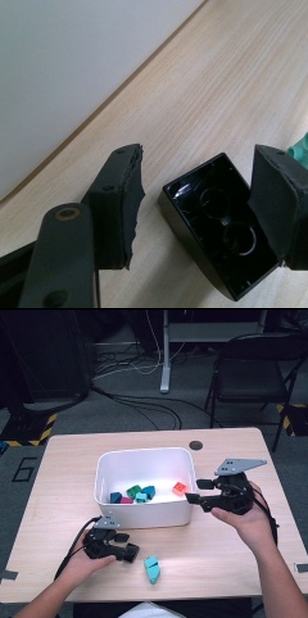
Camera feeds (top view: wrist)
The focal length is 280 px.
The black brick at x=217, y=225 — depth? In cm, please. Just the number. 10
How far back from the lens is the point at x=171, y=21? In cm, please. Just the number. 14
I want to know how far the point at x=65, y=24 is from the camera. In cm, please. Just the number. 8
